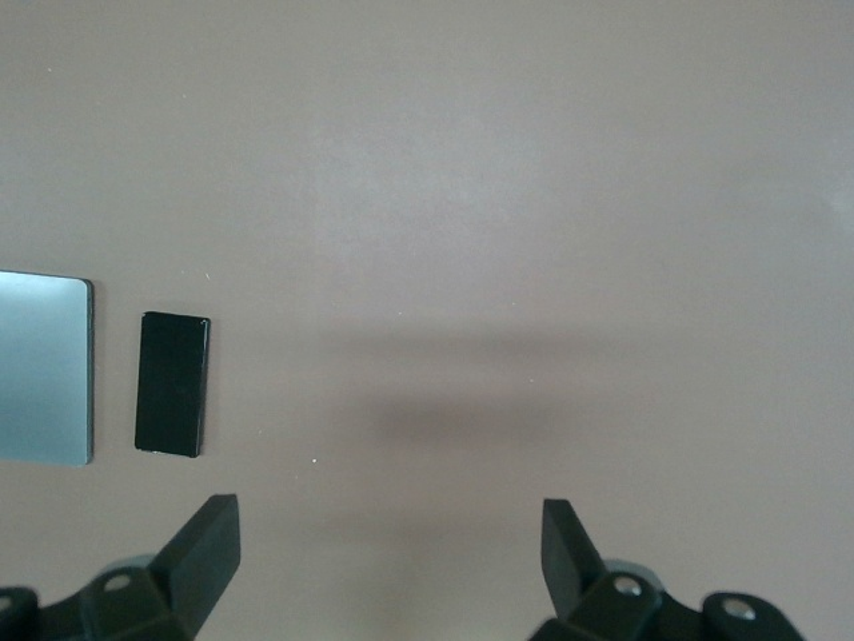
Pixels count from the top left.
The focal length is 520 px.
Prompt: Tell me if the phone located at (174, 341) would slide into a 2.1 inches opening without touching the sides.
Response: no

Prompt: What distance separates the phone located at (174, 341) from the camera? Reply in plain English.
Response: 22.1 inches, roughly.

